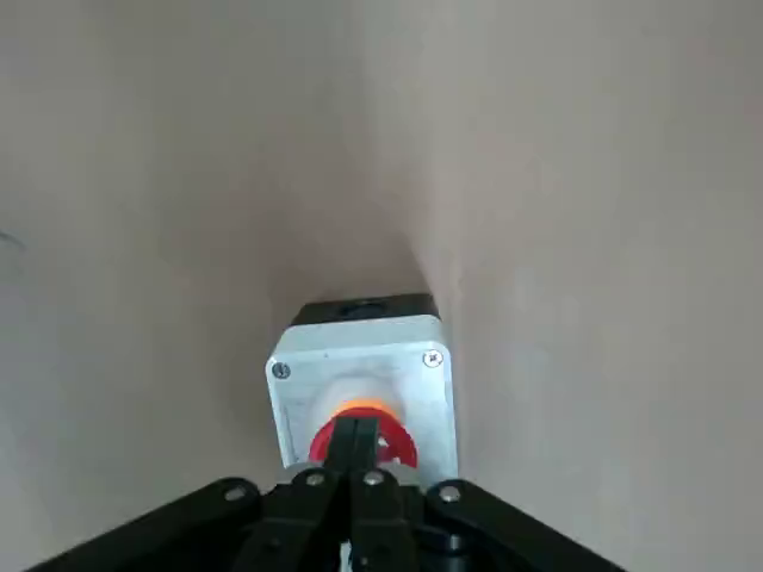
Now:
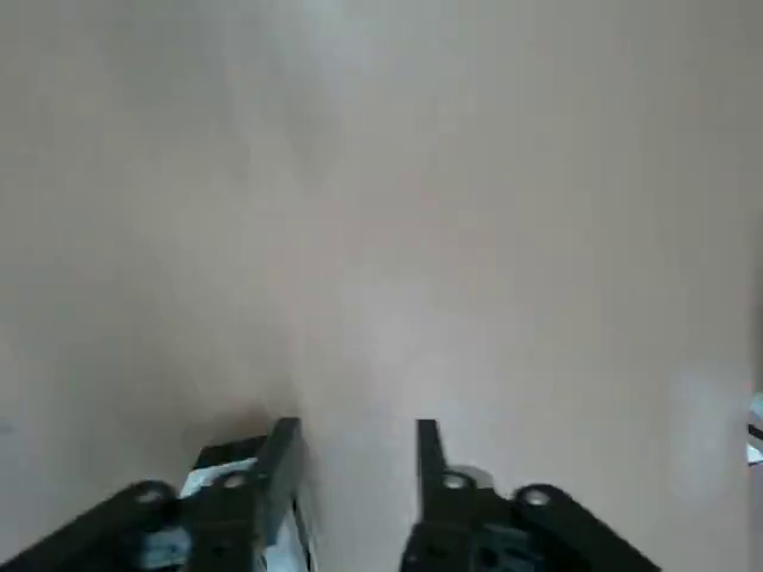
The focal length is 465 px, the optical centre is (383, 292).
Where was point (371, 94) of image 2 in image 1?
out of view
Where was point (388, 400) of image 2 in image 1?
[620, 252]
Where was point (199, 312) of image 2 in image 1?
[322, 43]
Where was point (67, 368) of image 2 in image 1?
[95, 128]
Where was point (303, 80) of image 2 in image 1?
out of view
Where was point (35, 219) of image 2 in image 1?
out of view
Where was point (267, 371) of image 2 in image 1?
[424, 170]
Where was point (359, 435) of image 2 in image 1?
[559, 309]
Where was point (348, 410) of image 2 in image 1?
[549, 261]
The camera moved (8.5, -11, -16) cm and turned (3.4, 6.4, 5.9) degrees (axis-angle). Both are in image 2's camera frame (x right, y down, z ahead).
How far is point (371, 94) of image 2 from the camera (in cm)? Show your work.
Match in image 1: out of view, so can't triangulate
Depth ≈ 34.1 cm
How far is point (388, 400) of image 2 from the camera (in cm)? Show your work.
Match in image 1: (620, 252)
Lens distortion: small
Corrected for the turn = (620, 252) rotated by (-3.4, -6.4, -5.9) degrees = (553, 261)
Disparity in x = 553 − 388 = 165 px
Pixels from centre = 553 − 383 = 170 px
Depth = (focal length × move right − pixels from centre × move ahead) ÷ disparity = (465 × 8.5 − 170 × (-16)) ÷ 165 = (3952.5 − (-2720)) ÷ 165 = 6672.5 ÷ 165 = 40.4 cm
